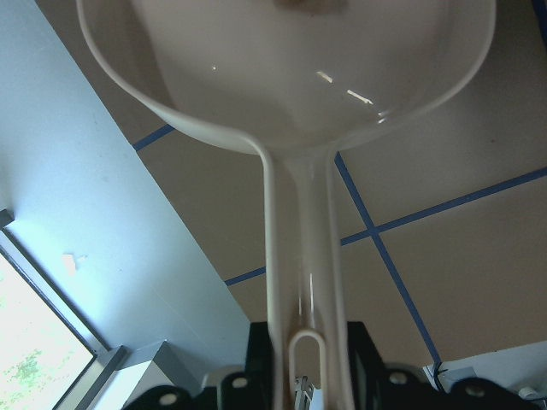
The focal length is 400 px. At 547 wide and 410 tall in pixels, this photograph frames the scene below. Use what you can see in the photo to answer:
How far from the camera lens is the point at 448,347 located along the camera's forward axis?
56.5cm

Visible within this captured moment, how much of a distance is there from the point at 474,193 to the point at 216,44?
0.360m

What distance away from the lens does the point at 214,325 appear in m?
1.706

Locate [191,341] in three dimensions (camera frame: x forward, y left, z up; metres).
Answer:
(1.788, 0.378, -0.608)

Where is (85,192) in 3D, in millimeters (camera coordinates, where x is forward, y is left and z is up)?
(1521, 732, 54)

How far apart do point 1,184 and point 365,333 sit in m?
1.834

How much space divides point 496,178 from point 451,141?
0.223 ft

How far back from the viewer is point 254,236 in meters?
0.547

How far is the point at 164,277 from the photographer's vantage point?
163.0cm

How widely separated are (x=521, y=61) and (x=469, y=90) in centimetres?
5.3

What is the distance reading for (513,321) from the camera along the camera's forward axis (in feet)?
1.724

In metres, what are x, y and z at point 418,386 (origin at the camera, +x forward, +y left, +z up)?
(0.109, -0.039, -0.050)

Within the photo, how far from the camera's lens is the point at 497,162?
44.0 centimetres

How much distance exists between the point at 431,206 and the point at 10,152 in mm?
1583

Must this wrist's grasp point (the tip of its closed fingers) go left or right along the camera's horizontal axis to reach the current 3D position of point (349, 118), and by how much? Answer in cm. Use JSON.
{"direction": "right", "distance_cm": 3.0}

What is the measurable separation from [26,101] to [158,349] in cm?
117.0

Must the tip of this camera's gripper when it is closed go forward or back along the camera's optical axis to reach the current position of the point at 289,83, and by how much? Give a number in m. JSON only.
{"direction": "forward", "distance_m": 0.074}

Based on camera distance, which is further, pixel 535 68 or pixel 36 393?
pixel 36 393

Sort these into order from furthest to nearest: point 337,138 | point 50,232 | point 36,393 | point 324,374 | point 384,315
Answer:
point 36,393 > point 50,232 > point 384,315 > point 337,138 > point 324,374

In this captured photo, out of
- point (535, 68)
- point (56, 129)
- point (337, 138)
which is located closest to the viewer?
point (337, 138)

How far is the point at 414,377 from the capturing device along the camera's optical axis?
0.112m

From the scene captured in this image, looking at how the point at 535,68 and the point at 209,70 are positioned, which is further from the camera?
the point at 535,68

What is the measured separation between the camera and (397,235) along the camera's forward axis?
504 millimetres

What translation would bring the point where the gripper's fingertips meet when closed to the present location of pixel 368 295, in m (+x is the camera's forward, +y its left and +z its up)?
(0.392, -0.117, -0.066)

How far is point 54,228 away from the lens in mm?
1639

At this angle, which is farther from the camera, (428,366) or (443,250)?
(428,366)

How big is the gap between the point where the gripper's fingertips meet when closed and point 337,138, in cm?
8.7
